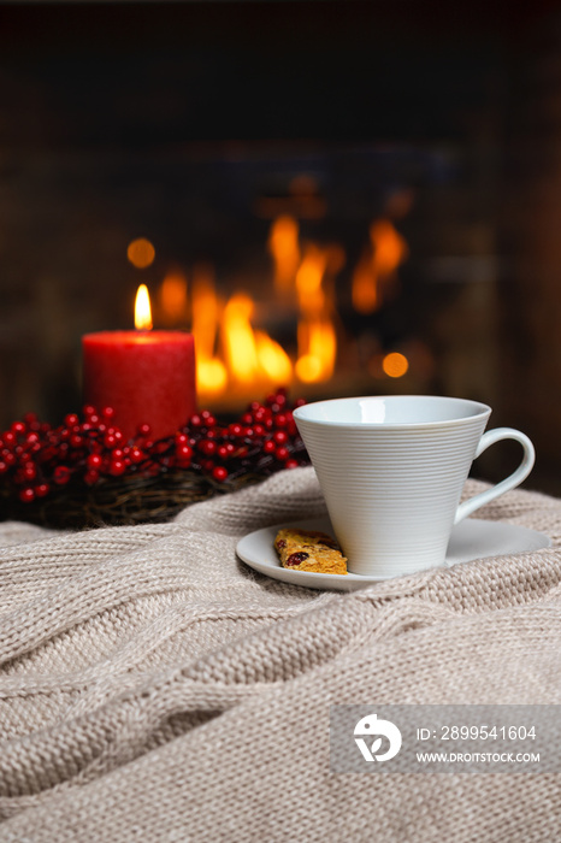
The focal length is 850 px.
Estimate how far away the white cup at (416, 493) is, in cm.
53.1
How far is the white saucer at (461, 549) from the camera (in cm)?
56.4
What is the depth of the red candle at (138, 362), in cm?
76.9
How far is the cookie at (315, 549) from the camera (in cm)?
53.5
